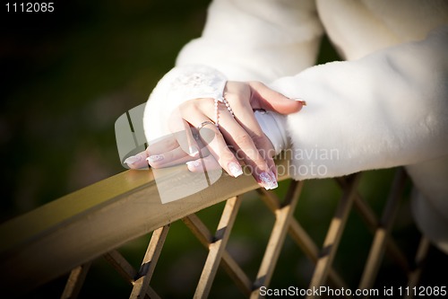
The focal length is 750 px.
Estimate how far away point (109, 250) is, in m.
0.678
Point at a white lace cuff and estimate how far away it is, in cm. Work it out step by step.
Location: (179, 94)
Edges: (143, 123), (214, 68)
Span in pixels = √((214 − 143)² + (123 − 68)²) = 90 px
Real span ≈ 9.5 cm
Distance from the camera = focal length × real span ÷ span in pixels = 750 × 9.5 ÷ 90 = 79.2 cm
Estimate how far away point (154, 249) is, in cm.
72.5
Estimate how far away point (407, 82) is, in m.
0.800
